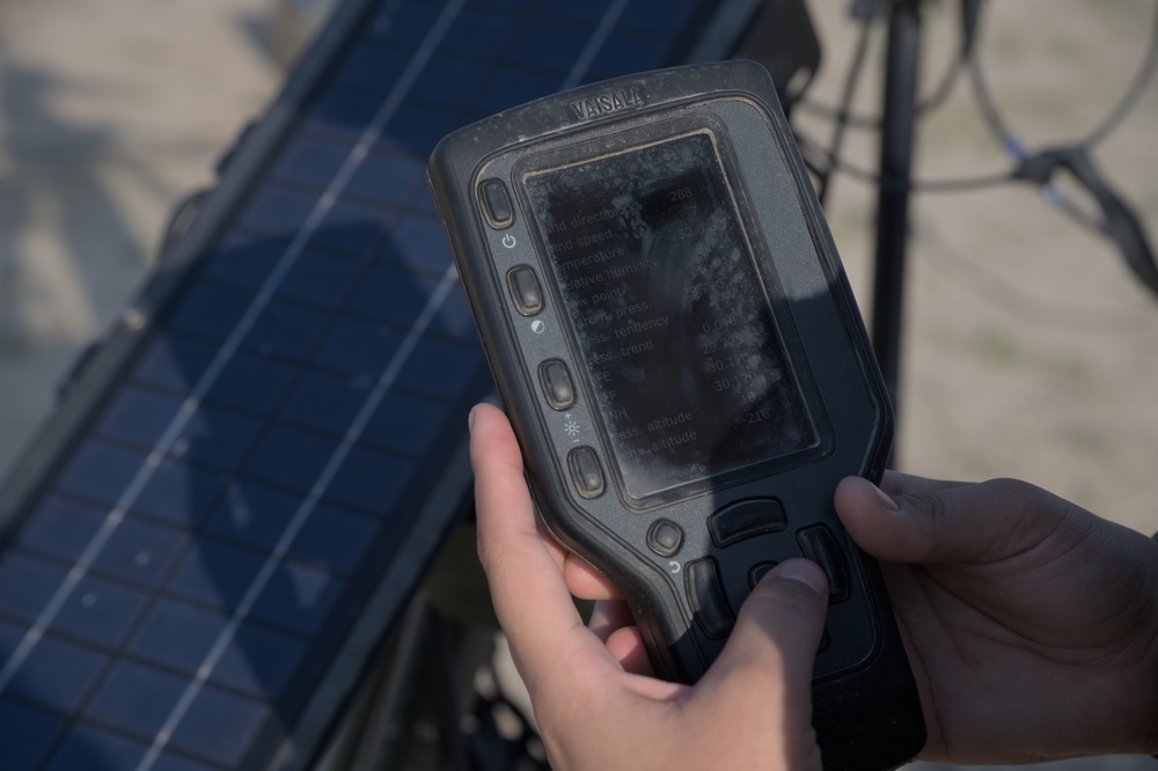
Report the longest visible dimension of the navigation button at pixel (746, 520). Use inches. 0.8 inches
